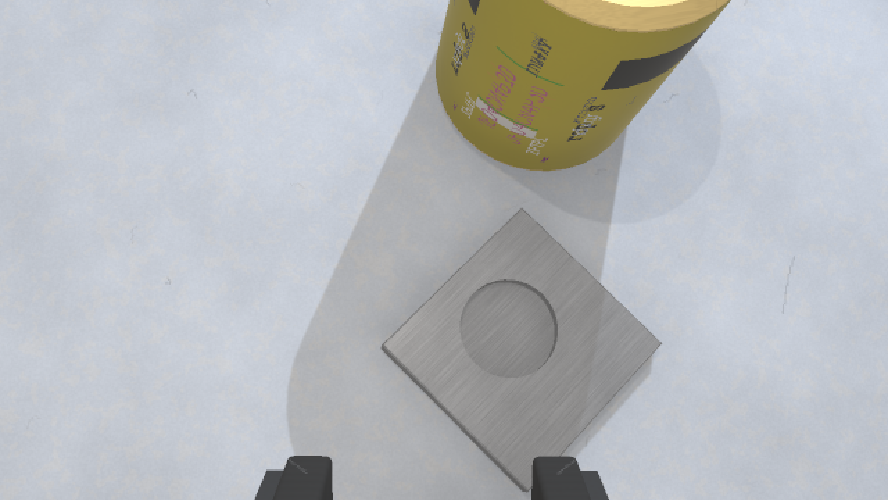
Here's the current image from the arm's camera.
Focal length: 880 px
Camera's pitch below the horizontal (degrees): 74
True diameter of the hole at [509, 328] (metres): 0.033
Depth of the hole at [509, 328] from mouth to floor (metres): 0.005
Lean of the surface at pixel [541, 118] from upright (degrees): 0
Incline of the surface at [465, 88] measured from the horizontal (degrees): 90
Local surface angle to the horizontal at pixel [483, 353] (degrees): 0
